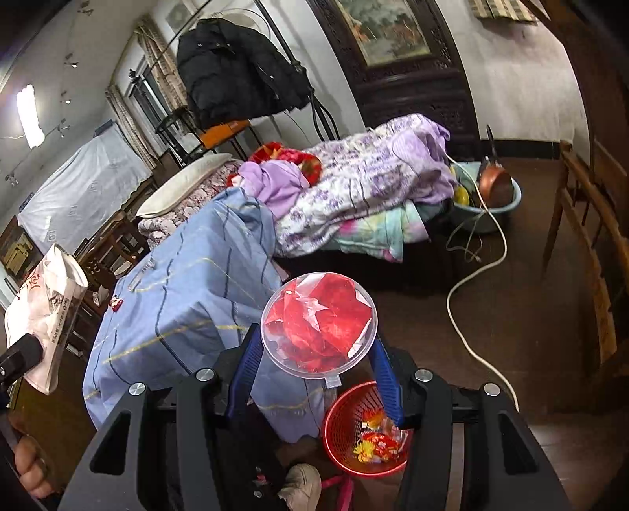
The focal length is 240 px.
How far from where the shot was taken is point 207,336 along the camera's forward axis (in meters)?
0.360

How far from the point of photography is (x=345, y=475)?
43.4 cm

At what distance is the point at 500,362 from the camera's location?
0.468 m

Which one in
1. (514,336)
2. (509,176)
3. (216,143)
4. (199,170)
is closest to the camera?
(514,336)

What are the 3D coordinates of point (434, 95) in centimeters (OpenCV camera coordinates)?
(55.3, -80.8, 81.9)

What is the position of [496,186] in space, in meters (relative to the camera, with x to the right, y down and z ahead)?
(0.629, -0.283, 0.639)

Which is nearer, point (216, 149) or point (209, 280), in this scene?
point (209, 280)

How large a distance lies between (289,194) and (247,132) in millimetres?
1308

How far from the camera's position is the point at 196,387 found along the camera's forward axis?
0.067m

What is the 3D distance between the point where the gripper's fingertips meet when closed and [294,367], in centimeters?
3.3

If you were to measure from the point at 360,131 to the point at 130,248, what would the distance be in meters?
2.635

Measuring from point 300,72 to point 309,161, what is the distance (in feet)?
1.879

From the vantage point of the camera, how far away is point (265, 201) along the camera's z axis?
0.754m

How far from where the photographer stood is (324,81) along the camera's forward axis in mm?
1194

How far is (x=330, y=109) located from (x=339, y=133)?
7.07 inches

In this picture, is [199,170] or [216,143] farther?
[216,143]

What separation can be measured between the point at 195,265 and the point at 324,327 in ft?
1.250

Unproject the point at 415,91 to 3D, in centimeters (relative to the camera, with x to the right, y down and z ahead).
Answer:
(47.1, -83.9, 85.3)

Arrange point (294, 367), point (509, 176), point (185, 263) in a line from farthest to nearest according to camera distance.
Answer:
point (509, 176) → point (185, 263) → point (294, 367)

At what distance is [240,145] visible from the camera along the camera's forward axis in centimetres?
175.8

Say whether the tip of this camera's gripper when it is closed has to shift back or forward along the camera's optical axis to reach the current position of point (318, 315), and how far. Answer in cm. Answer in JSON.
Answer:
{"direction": "back", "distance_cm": 2.0}

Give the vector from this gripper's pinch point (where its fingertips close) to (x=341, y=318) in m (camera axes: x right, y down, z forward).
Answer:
(0.010, -0.014, -0.023)

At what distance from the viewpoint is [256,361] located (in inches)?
4.07

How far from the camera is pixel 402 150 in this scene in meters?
0.495

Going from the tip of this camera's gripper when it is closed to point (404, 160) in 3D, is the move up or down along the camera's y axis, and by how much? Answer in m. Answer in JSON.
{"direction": "up", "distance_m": 0.282}

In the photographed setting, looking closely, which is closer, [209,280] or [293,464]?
[209,280]

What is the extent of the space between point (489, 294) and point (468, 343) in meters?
0.185
